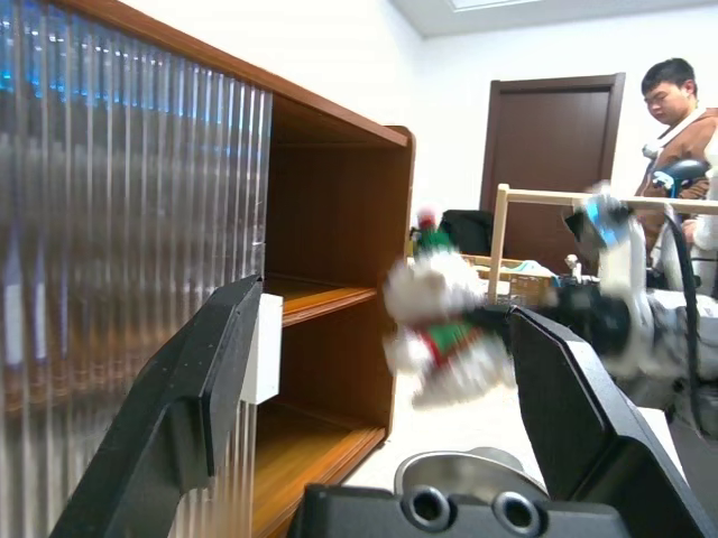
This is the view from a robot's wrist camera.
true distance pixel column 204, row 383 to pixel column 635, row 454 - 7.0 centimetres
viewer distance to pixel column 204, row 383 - 7.0 centimetres
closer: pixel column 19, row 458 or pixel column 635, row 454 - pixel column 635, row 454
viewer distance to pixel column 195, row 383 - 6.9 centimetres
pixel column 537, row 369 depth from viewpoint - 9.7 centimetres
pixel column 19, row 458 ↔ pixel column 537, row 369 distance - 18.1 centimetres
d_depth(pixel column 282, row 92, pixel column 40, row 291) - 9.4 centimetres
